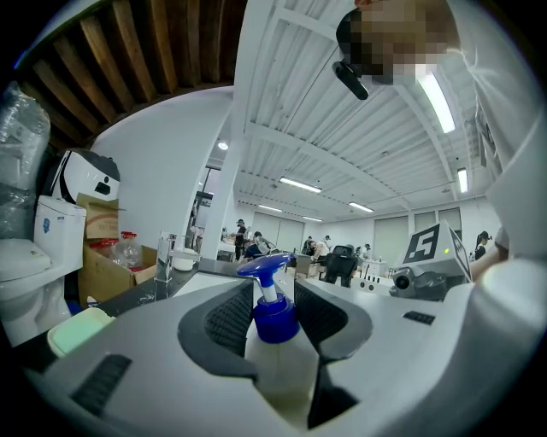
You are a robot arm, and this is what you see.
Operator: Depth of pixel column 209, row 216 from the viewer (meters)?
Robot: 1.823m
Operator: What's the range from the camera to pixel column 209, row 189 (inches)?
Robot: 245.8in
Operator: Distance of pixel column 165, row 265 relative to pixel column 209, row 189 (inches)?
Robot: 267.6in
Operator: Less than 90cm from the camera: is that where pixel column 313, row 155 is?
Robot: No
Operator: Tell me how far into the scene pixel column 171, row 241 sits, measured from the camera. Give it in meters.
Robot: 0.362m
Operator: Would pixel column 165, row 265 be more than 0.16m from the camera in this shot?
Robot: Yes
